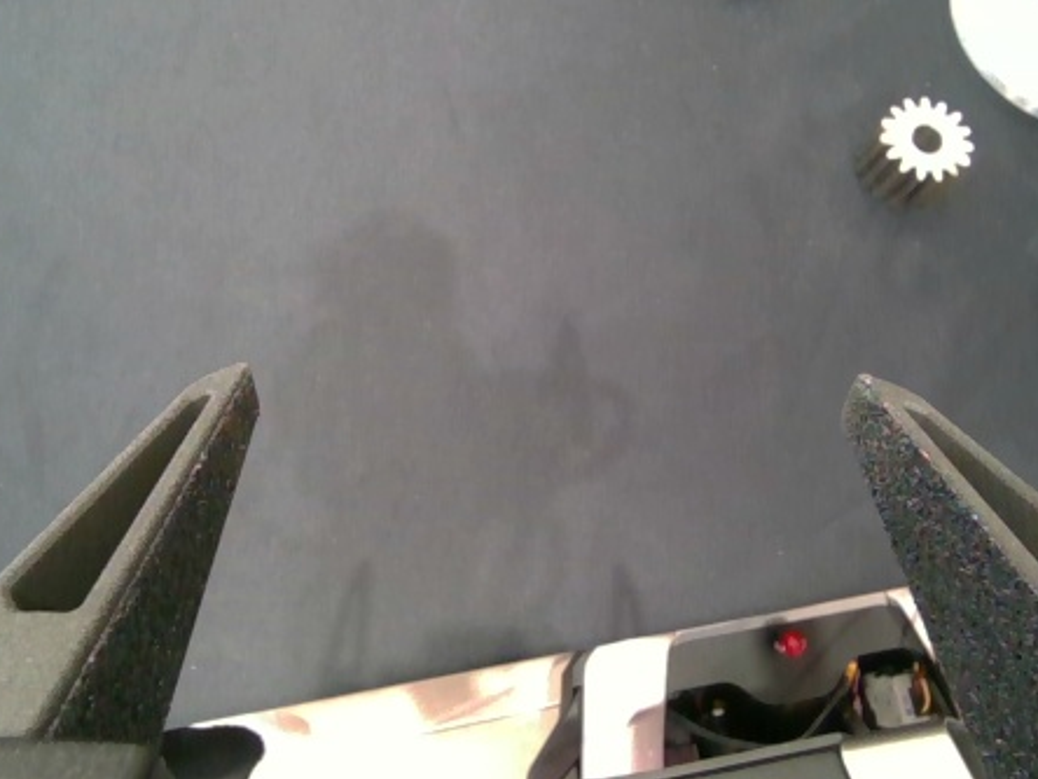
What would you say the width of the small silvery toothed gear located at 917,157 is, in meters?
0.039
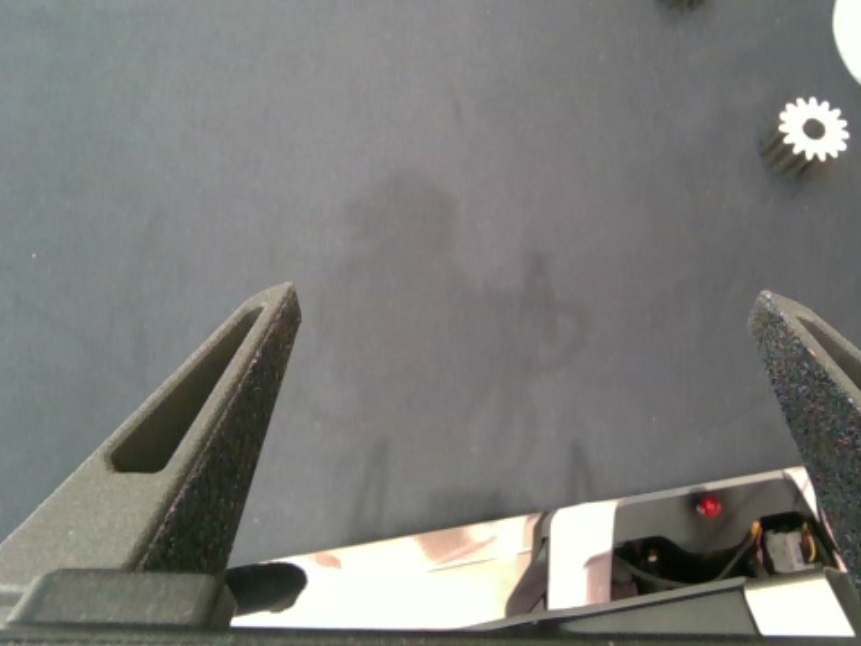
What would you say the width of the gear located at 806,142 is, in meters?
0.038
